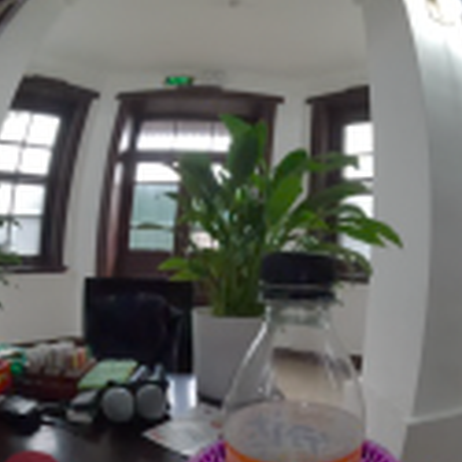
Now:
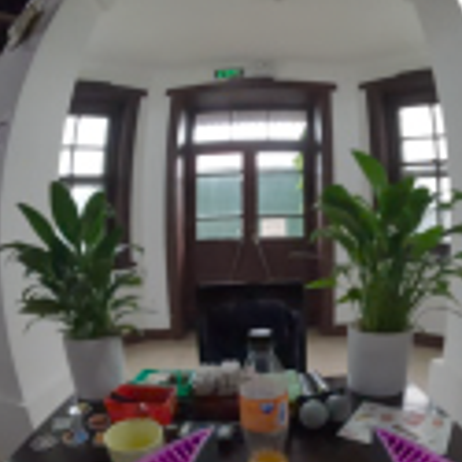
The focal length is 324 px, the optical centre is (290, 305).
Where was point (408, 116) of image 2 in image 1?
[353, 132]
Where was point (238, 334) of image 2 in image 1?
[117, 331]
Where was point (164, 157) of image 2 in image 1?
[105, 161]
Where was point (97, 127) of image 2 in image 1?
[49, 126]
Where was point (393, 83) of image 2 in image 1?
[341, 98]
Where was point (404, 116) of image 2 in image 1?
[349, 132]
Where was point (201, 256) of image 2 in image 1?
[131, 266]
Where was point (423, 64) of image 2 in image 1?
[369, 77]
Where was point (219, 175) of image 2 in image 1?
[157, 184]
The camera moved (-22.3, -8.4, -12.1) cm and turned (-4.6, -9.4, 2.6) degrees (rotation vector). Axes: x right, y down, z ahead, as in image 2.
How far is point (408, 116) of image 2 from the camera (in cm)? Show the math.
In image 1: (353, 132)
Lens distortion: too large to triangulate
Estimated depth ≈ 307.8 cm
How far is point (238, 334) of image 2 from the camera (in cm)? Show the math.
In image 1: (117, 331)
Lens distortion: too large to triangulate
Estimated depth ≈ 119.5 cm
